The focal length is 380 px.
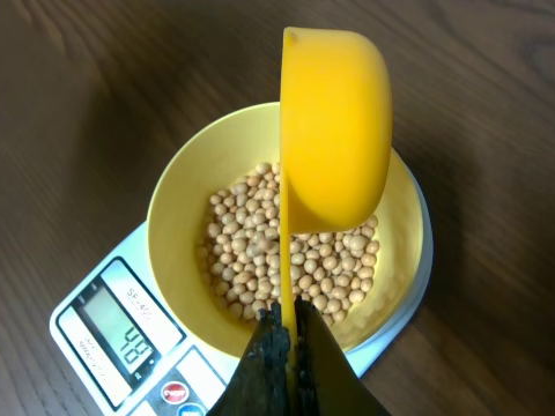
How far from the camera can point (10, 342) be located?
0.240 m

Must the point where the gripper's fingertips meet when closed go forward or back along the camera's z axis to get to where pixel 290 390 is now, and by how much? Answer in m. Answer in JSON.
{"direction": "back", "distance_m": 0.030}

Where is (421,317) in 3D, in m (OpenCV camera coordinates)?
(0.085, 0.064, 0.219)

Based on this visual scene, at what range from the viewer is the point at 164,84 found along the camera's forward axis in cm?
30.8

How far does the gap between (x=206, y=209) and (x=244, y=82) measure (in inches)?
5.66

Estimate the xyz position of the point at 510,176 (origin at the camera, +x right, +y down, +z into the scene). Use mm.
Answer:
(155, -21, 247)

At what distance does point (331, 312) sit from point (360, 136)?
0.102m

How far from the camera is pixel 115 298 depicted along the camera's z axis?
0.223 m

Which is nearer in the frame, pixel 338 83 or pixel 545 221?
pixel 338 83

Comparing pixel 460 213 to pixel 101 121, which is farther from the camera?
pixel 101 121

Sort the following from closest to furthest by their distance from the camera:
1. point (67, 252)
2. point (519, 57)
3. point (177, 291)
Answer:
1. point (177, 291)
2. point (67, 252)
3. point (519, 57)

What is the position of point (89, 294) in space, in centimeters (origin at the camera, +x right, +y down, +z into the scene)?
(-11.4, 5.2, 22.7)

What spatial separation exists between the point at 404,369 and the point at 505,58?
241 mm

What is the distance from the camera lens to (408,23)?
30.6 centimetres

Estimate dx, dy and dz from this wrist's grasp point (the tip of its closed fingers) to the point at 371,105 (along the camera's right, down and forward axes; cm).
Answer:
(2.7, -6.4, 1.3)

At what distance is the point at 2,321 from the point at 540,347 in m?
0.329

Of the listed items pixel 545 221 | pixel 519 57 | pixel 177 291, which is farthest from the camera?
pixel 519 57

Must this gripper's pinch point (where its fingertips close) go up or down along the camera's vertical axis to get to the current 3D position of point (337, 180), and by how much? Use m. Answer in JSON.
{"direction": "up", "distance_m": 0.042}

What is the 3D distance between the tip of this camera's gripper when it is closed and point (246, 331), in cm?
8.3

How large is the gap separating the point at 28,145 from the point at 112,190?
9.1 cm

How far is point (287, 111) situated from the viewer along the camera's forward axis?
0.106 metres

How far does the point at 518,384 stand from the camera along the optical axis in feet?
0.660

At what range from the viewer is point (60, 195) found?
277 mm

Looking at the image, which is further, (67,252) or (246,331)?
(67,252)

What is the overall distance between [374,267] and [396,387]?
2.94 inches

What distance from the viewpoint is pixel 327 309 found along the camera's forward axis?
0.593ft

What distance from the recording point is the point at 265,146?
0.658 ft
